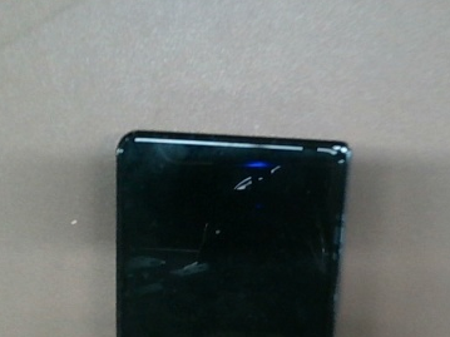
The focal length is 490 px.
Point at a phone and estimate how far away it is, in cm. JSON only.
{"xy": [228, 219], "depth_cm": 14.4}
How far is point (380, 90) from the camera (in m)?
0.150
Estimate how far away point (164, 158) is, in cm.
14.0
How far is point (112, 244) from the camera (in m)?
0.161
